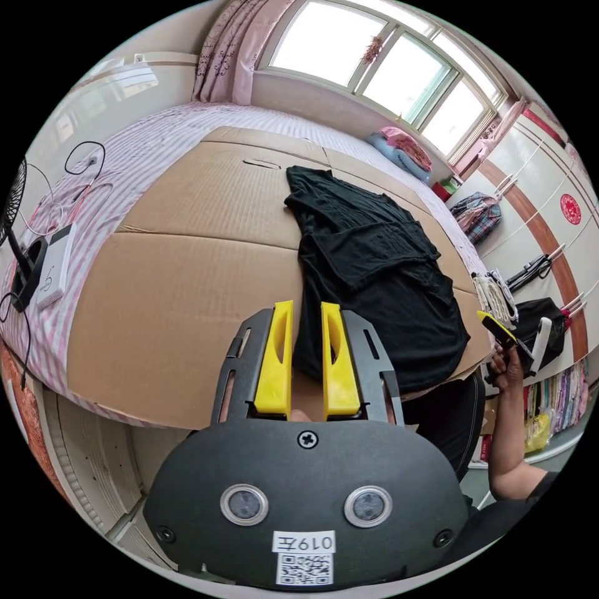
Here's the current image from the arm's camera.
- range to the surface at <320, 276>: 36.4 cm.
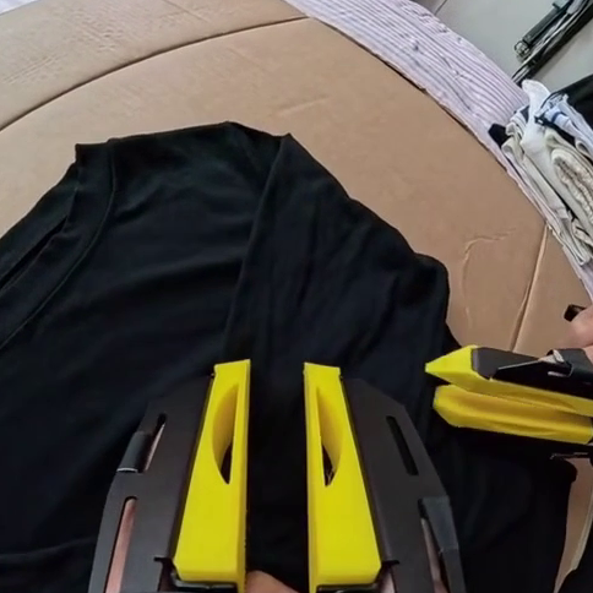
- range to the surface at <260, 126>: 43.8 cm.
